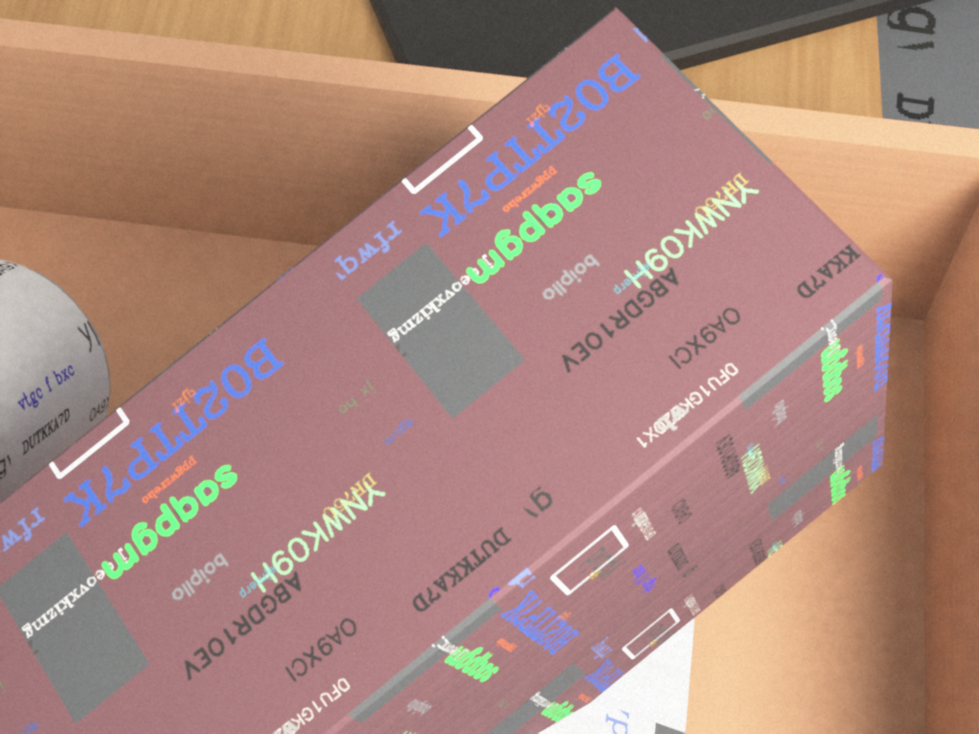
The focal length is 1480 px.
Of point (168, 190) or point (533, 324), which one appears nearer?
point (533, 324)

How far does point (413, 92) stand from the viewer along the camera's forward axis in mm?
369

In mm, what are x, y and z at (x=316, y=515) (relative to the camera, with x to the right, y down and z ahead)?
(-25, 21, 209)

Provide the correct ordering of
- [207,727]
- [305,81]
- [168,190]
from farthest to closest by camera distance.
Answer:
1. [168,190]
2. [305,81]
3. [207,727]

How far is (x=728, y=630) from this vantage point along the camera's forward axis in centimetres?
37.2

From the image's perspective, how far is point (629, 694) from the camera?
29.4cm

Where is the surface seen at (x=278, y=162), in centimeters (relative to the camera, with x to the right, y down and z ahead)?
(-5.7, -5.5, 40.1)

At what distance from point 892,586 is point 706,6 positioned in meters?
0.198

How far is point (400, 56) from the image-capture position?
463mm

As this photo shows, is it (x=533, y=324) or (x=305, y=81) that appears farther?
(x=305, y=81)

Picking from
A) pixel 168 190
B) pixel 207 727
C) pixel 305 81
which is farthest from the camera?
pixel 168 190

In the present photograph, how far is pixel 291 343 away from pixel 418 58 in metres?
0.259

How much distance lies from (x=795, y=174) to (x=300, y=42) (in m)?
0.182

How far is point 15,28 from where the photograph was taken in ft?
1.246

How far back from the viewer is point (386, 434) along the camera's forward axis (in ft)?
0.692

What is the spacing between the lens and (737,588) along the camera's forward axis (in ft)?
1.240

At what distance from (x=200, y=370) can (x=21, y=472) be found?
3.91 inches

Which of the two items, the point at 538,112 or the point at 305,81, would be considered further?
the point at 305,81

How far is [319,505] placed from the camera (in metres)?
0.210

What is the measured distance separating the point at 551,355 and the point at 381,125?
0.612 ft

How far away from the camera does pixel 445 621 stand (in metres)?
0.200

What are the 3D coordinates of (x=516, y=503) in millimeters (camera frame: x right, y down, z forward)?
(4, 19, 203)

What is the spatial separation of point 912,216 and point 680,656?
0.143 m
